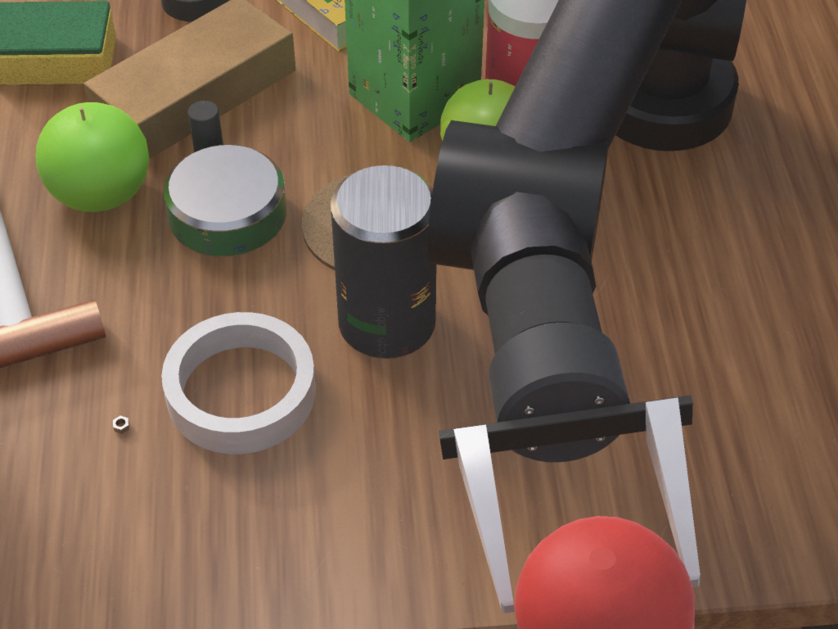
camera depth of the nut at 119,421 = 952 mm
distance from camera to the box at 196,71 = 1115 mm
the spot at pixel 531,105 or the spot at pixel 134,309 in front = the spot at pixel 531,105
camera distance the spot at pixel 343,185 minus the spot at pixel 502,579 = 264 mm
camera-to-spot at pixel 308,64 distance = 1179 mm
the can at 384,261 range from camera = 909 mm
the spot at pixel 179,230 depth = 1039 mm
